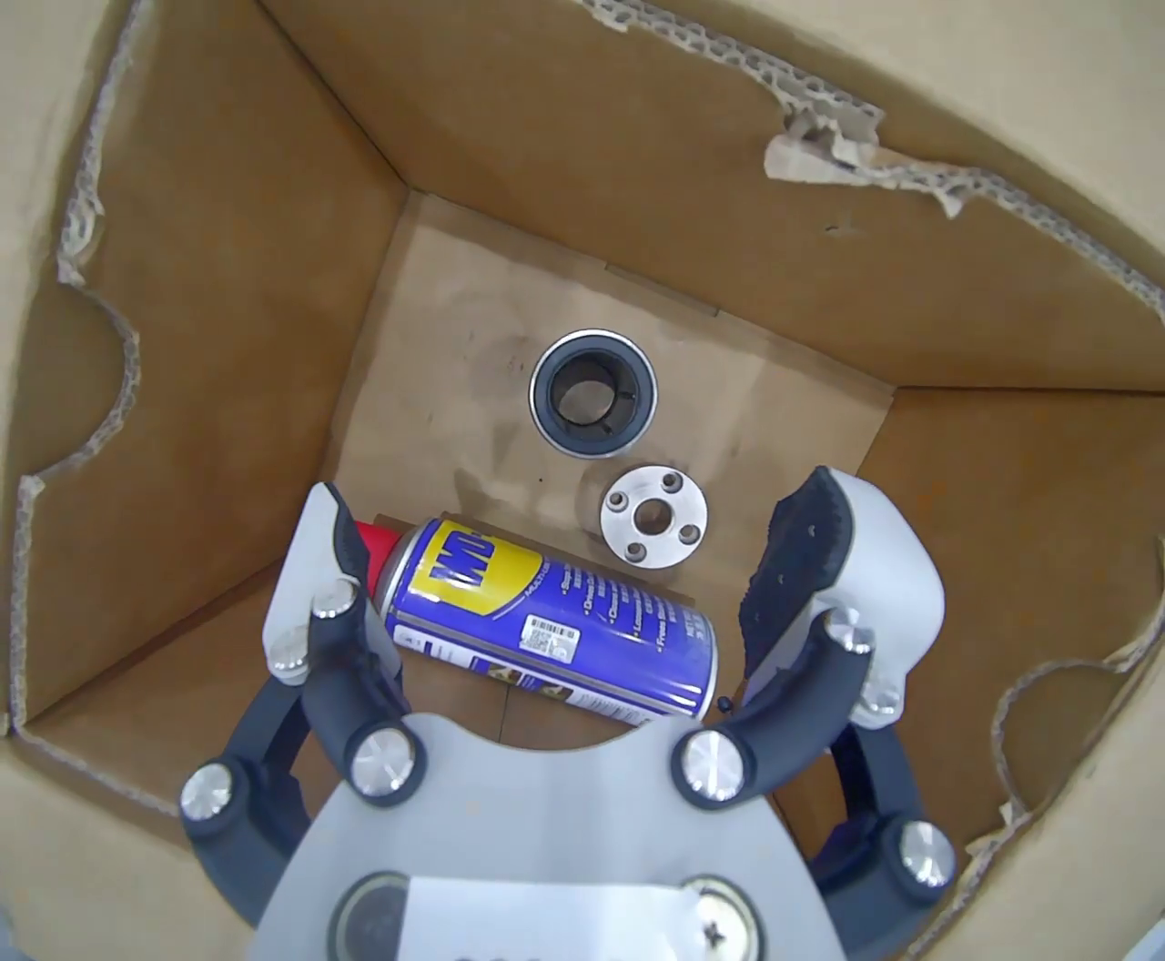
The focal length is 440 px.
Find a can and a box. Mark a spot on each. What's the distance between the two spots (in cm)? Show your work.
Can: pixel (471, 599), depth: about 19.5 cm
Box: pixel (329, 228), depth: about 17.4 cm
Offset in the image plane: about 16.7 cm
Depth offset = 19.5 - 17.4 = 2.1 cm
Straight-line distance = sqrt(offset in the image plane^2 + depth offset^2) = sqrt(16.7^2 + 2.1^2) = 16.8 cm
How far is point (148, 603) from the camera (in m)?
0.151
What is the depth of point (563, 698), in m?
0.208
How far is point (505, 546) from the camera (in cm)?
22.0
